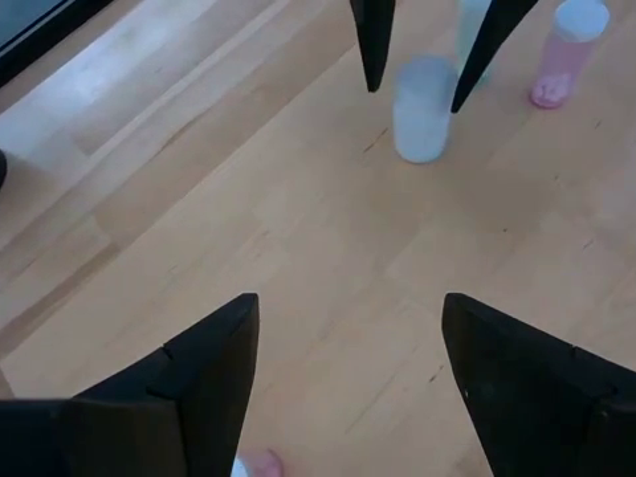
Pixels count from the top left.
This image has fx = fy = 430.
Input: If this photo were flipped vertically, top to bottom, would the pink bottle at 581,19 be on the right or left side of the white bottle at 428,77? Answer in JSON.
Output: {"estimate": "right"}
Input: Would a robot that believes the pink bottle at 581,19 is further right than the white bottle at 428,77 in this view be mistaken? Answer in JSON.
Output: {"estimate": "no"}
